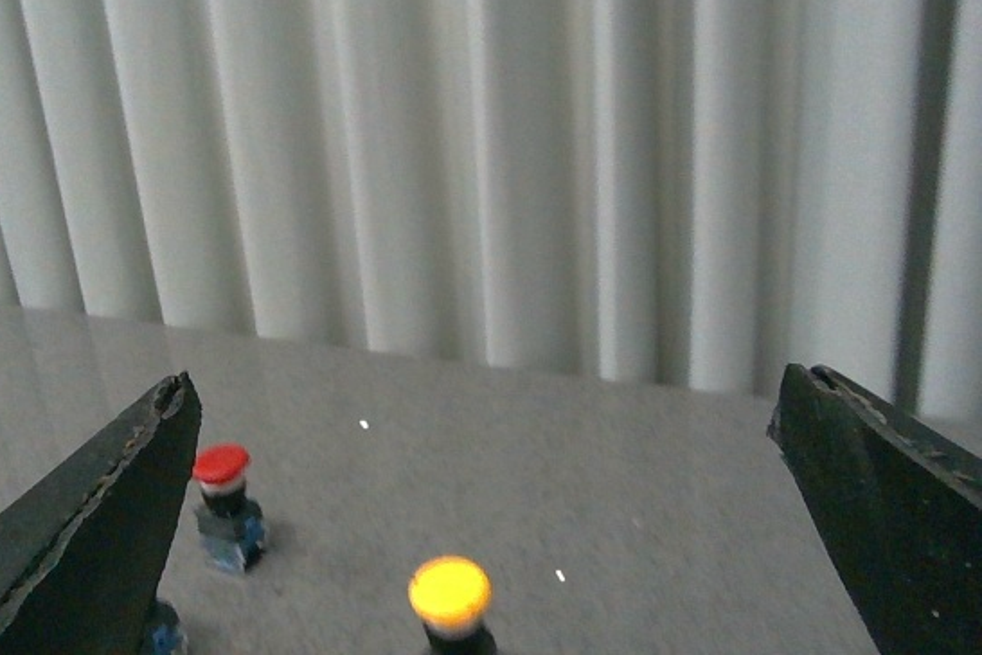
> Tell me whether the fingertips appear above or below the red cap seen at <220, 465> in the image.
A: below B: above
B
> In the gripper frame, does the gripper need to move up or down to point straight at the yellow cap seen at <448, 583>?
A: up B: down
B
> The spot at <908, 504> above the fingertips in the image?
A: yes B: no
B
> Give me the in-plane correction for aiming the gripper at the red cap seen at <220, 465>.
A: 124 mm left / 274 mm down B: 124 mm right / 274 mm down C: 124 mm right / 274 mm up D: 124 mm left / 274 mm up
A
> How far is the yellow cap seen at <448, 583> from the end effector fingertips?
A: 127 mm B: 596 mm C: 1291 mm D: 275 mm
D
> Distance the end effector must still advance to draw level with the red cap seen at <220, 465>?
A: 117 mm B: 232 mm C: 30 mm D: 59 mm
B
